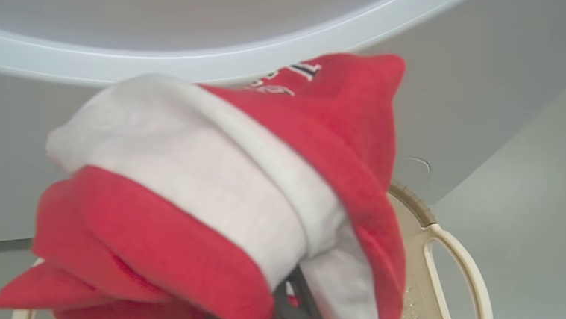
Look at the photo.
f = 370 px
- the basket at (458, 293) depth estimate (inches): 18.3
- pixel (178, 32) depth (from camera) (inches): 8.0
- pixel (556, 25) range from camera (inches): 8.6
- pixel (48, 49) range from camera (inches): 7.7
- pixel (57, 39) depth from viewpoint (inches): 7.7
